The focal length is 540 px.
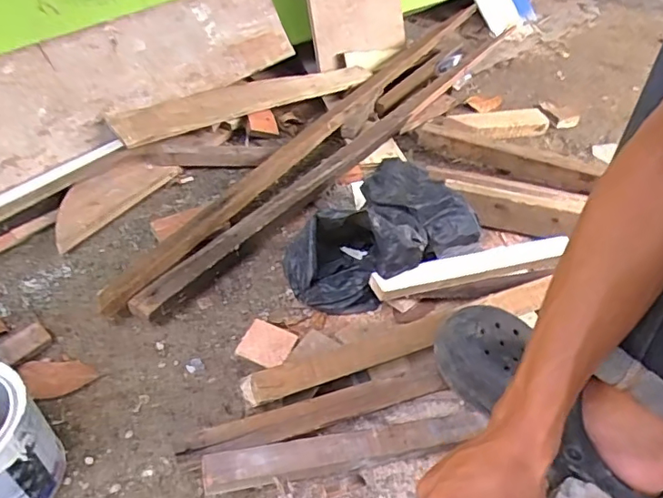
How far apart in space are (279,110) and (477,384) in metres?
0.654

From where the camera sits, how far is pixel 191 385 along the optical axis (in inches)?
24.48

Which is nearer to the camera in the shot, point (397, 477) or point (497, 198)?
point (397, 477)

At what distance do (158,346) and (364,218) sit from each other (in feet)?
1.001

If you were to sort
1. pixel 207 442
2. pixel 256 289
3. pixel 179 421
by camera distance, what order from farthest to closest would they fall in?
pixel 256 289
pixel 179 421
pixel 207 442

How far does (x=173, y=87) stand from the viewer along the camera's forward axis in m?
0.921

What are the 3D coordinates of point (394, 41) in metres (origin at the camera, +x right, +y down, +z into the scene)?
(0.161, -0.532, 1.378)

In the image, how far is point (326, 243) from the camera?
0.775m

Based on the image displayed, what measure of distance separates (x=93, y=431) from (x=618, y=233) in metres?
0.528

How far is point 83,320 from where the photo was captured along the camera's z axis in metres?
0.659

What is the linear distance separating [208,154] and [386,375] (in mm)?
472

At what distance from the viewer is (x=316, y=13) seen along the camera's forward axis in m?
1.114

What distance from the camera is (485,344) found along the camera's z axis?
1.886 feet

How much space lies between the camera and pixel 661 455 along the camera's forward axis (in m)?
0.498

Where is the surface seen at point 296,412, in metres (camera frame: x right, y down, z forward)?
(-0.037, 0.171, 0.560)

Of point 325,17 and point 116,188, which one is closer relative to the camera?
point 116,188

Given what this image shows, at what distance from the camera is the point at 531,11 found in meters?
1.929

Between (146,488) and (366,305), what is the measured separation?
346 millimetres

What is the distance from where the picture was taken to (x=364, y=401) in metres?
0.584

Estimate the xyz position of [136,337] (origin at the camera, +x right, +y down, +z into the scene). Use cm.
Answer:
(-23.8, 10.8, 65.5)

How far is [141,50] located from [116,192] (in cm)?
24.6

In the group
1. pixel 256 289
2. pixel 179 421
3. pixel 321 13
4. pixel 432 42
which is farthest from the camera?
pixel 432 42
